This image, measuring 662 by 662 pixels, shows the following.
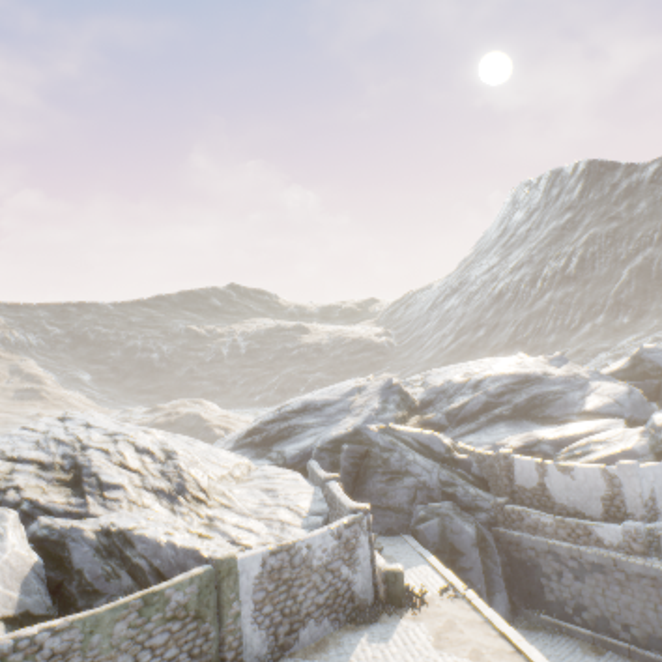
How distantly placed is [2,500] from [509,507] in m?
21.3

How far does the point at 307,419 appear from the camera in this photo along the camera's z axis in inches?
1583

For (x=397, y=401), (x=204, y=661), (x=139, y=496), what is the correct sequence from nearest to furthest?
(x=204, y=661) < (x=139, y=496) < (x=397, y=401)

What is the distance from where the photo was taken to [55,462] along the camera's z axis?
24830 millimetres

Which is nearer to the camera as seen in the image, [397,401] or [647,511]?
[647,511]

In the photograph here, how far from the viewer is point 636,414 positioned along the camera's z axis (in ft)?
128

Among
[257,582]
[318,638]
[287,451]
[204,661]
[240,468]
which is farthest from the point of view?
[287,451]

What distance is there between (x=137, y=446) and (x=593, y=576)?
19.6 m

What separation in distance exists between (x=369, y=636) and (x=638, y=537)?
1145 centimetres

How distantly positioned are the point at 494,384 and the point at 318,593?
82.9 feet

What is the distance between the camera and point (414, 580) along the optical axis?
79.8 feet

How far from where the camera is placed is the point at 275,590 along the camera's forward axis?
62.8ft

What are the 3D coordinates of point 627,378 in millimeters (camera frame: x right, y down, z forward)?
(22214, 3260, 47703)

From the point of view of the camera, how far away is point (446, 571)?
80.9 ft

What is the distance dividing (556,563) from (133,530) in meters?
17.8

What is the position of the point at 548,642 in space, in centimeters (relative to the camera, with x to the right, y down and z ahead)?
(843, 1195, 2637)

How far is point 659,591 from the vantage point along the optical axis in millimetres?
24090

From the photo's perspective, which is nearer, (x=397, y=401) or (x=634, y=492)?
(x=634, y=492)

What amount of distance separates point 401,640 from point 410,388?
27.9 m

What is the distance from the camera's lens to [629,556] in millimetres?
24906

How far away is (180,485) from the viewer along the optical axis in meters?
25.5

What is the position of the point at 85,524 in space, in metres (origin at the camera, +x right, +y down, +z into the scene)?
(-7.91, 6.04, 19.92)
